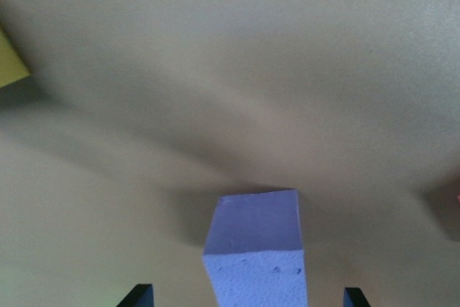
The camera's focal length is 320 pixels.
To measure how far the yellow block at 13,70 is from the gripper, holding the tape's zero end at the gripper, which way would the tape run as seen from the camera, left or right? -> left
An arrow drawn on the photo from the purple block at 252,256 to the yellow block at 13,70 points which way horizontally, left or right? -> left
